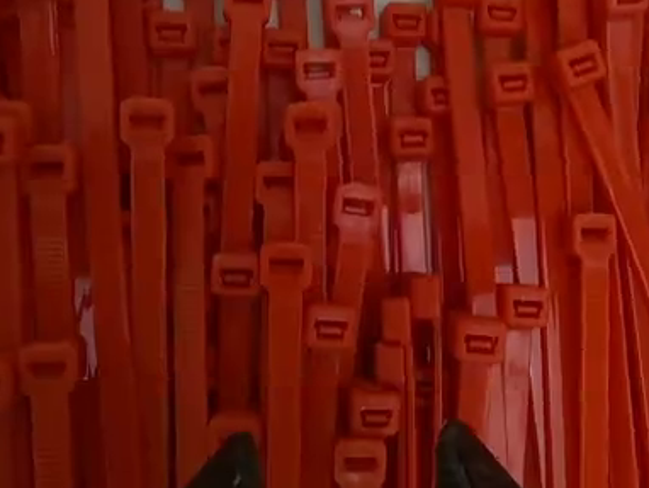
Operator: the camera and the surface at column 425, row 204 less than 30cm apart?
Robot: Yep.
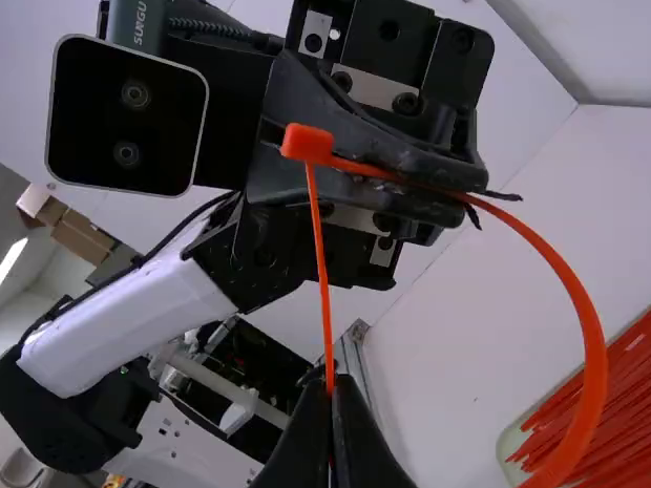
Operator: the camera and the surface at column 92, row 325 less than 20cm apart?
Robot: Nope.
